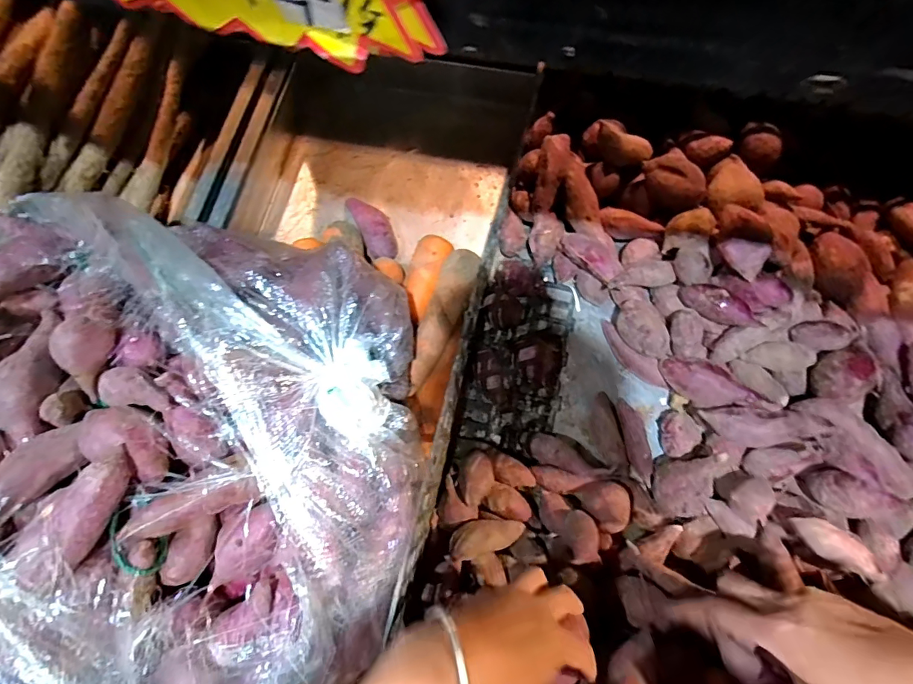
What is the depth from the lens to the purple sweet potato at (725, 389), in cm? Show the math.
Opposite edges: (659, 364), (781, 407)
True size parallel to the image plane ≈ 13.1 cm
Size in the image = √((781 − 659)² + (407 − 364)²) = 129 px
Focal length ≈ 460 px
Depth = focal length × true size ÷ size in the image = 460 × 13.1 ÷ 129 = 46.7 cm
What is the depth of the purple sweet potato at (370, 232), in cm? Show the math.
Opposite edges: (360, 200), (388, 258)
True size parallel to the image plane ≈ 8.2 cm
Size in the image = √((388 − 360)² + (258 − 200)²) = 64 px
Depth = focal length × true size ÷ size in the image = 460 × 8.2 ÷ 64 = 58.9 cm
